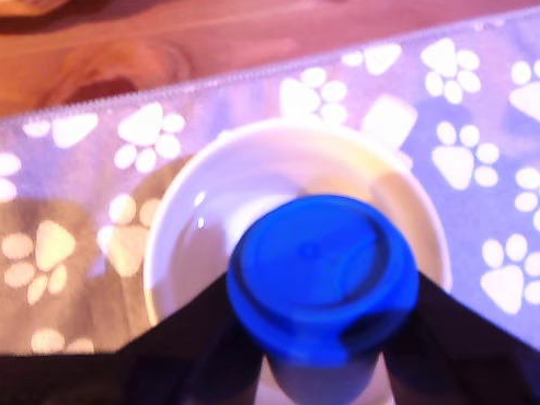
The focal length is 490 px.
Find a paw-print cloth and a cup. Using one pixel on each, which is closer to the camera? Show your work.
Paw-print cloth: at (513, 114), depth ~ 23.2 cm
Cup: at (321, 278), depth ~ 8.7 cm
Compare the depths: 8.7 < 23.2
Answer: cup
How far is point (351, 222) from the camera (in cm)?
9.7
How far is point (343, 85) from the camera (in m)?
0.230
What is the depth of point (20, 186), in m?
0.202
